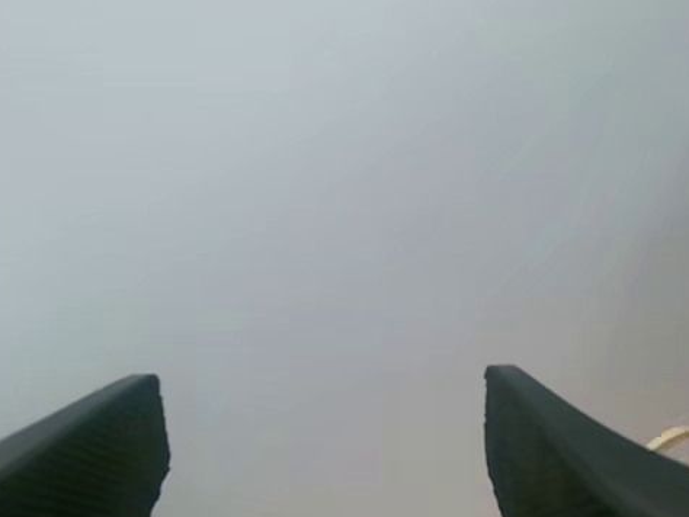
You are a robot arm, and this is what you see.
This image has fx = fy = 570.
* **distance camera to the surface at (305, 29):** 0.443 meters
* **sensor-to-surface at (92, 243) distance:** 0.506 meters
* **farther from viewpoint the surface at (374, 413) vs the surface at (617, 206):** The surface at (374, 413)
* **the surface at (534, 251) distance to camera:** 0.464 meters
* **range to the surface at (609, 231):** 0.452 meters
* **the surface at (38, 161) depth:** 0.490 meters
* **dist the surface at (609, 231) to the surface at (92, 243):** 0.440 meters
